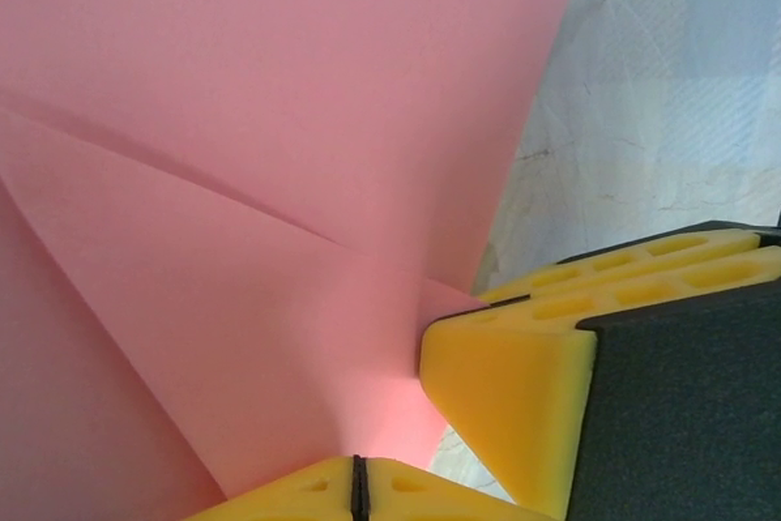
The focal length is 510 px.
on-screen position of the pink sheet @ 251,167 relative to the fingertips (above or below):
above
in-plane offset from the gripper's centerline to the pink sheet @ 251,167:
left by 1.6 centimetres and up by 5.6 centimetres
